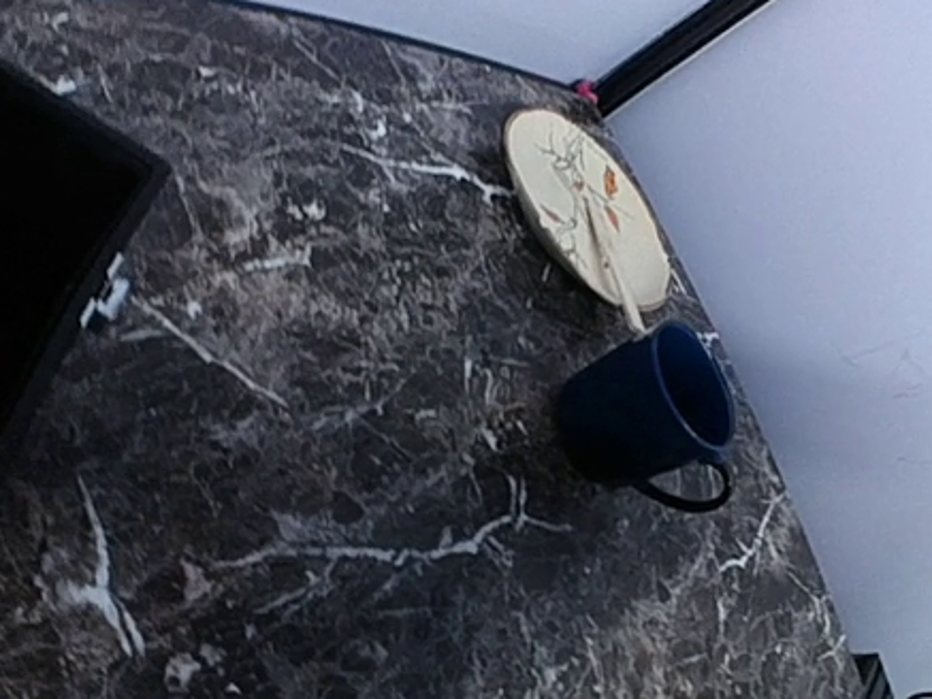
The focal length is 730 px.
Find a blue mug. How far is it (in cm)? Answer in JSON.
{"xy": [643, 403], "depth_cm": 42.2}
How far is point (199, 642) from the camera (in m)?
0.259
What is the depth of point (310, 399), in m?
0.343
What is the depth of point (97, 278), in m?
0.206
